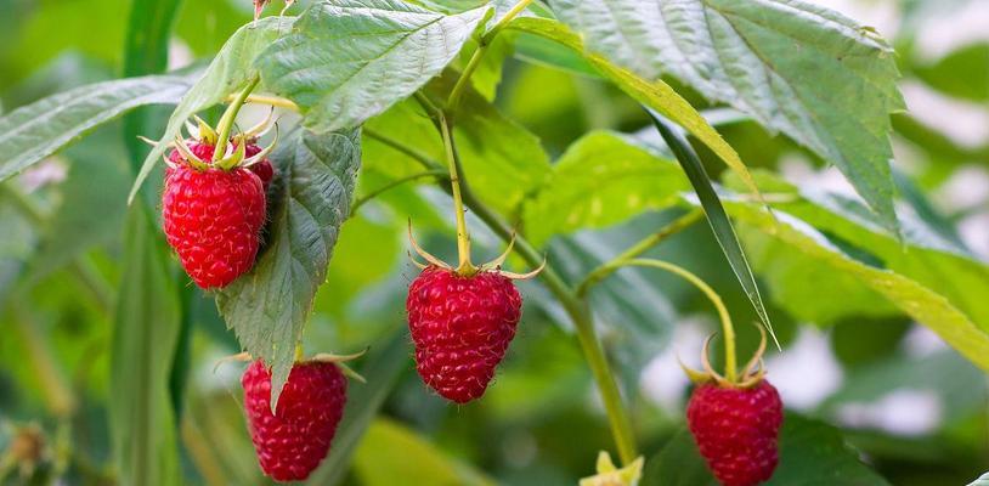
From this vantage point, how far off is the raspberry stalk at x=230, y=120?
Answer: 11.0 inches
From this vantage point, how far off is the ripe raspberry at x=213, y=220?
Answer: 11.0 inches
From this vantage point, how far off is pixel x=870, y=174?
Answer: 10.4 inches
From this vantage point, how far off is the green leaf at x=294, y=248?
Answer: 11.2 inches
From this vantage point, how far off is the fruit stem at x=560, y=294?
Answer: 13.4 inches
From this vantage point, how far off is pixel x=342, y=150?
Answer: 11.3 inches
